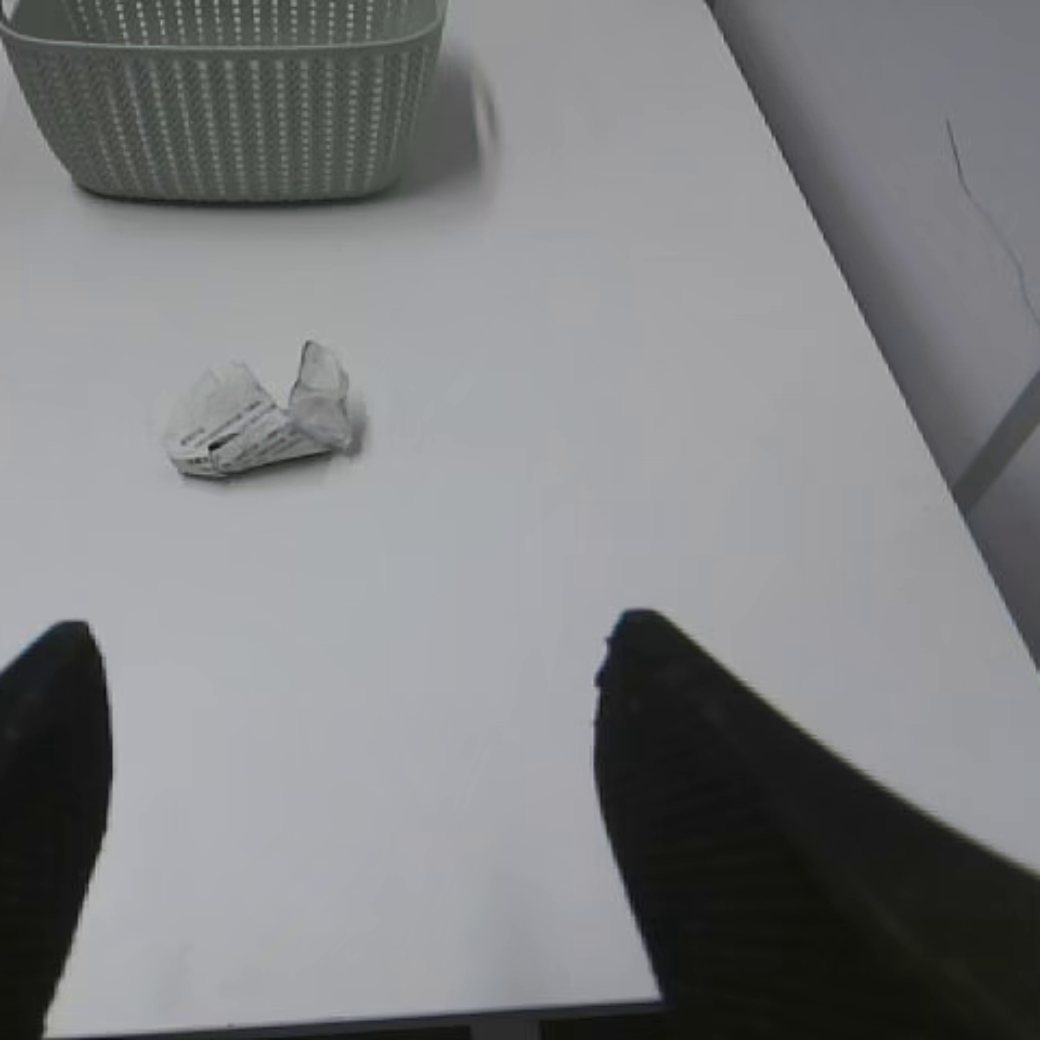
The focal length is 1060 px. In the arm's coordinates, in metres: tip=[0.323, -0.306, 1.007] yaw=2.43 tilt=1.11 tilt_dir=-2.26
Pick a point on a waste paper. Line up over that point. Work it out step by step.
Waste paper: at (261, 419)
Where the gripper would land: below the picture
Gap right in the picture ≈ -0.044 m
Gap up in the picture ≈ 0.227 m
Picture right, in the arm's axes = (cos(yaw), sin(yaw)) = (cos(2.43), sin(2.43)) = (-0.757, 0.653)
Picture up, in the arm's axes = (-sin(yaw), cos(yaw)) = (-0.653, -0.757)
Move = gap right × picture right + gap up × picture up = -0.044 × (-0.757, 0.653) + 0.227 × (-0.653, -0.757) = (-0.115, -0.201) m
Goal = tip + move = (0.323, -0.306) + (-0.115, -0.201) = (0.208, -0.507) m
Length of the move = √((-0.115)² + (-0.201)²) = 0.232 m
Already lined up (within 0.02 m)? 0.232 ≥ 0.02, so no
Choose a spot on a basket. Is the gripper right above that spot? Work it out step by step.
Basket: at (219, 92)
Where the gripper would land: below the picture
Gap right in the picture ≈ -0.062 m
Gap up in the picture ≈ 0.370 m
Picture right, in the arm's axes = (cos(yaw), sin(yaw)) = (cos(2.43), sin(2.43)) = (-0.757, 0.653)
Picture up, in the arm's axes = (-sin(yaw), cos(yaw)) = (-0.653, -0.757)
Move = gap right × picture right + gap up × picture up = -0.062 × (-0.757, 0.653) + 0.370 × (-0.653, -0.757) = (-0.195, -0.321) m
Goal = tip + move = (0.323, -0.306) + (-0.195, -0.321) = (0.128, -0.627) m
Length of the move = √((-0.195)² + (-0.321)²) = 0.376 m
Lined up (within 0.02 m)? 0.376 ≥ 0.02, so no
